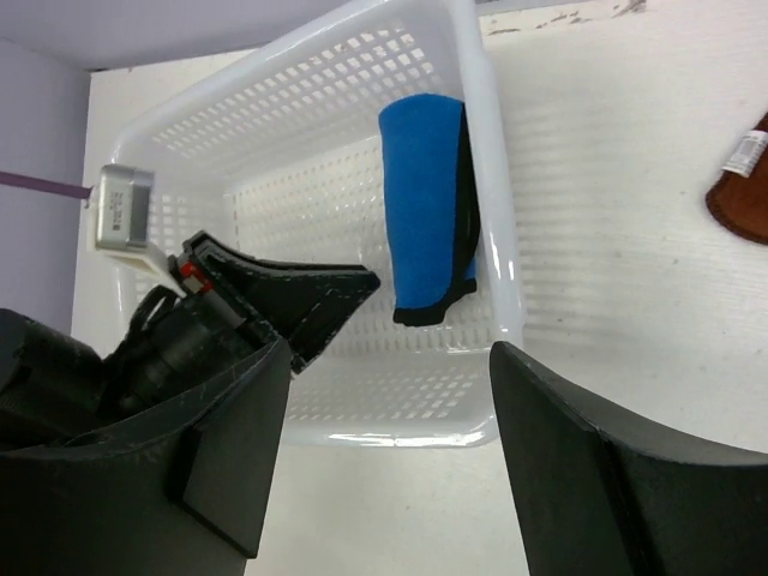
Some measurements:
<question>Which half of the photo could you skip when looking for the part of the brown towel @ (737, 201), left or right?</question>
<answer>left</answer>
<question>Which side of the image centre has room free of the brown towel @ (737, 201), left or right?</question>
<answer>left</answer>
